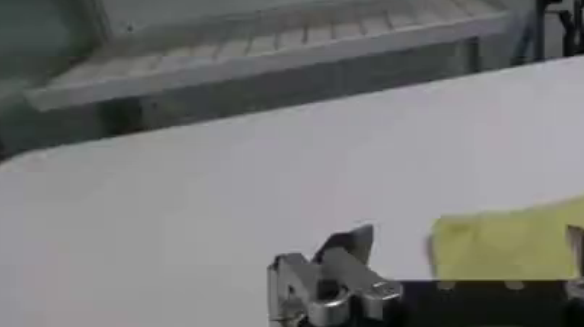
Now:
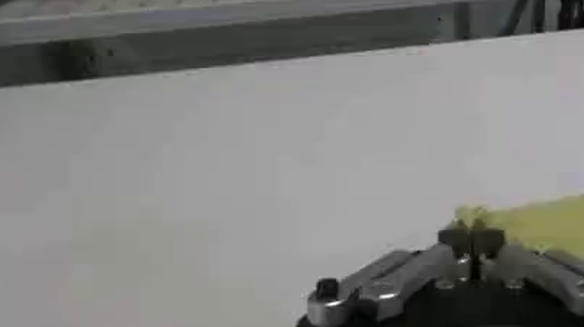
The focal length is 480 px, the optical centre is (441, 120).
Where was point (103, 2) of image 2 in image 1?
[151, 62]
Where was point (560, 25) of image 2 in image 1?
[564, 50]
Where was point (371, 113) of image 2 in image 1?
[383, 143]
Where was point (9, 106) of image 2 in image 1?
[94, 156]
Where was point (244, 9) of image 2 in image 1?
[271, 60]
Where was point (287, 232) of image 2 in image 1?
[318, 237]
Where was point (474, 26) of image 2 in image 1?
[482, 58]
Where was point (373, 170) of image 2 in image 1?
[384, 187]
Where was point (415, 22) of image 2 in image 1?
[429, 58]
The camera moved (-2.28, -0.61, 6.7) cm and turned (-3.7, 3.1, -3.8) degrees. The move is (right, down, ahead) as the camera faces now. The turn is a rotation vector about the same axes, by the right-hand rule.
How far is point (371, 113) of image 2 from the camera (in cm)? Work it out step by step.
Same point in image 1: (383, 143)
Lens distortion: small
With the camera's turn undone = (383, 143) rotated by (3.7, -3.1, 3.8) degrees = (356, 107)
Shift in x = 356 − 371 = -15 px
Pixels from centre = 356 − 441 = -85 px
Depth = (focal length × move right − pixels from centre × move ahead) ÷ shift = (480 × (-2.28) − (-85) × 6.7) ÷ (-15) = (-1094.4 − (-569.5)) ÷ (-15) = -524.9 ÷ (-15) = 35.0 cm
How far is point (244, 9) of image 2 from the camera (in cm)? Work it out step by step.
Same point in image 1: (271, 60)
Lens distortion: small
With the camera's turn undone = (271, 60) rotated by (3.7, -3.1, 3.8) degrees = (245, 14)
Shift in y = 14 − 9 = 5 px, too small to triangulate
Estimated depth ≈ 80.6 cm
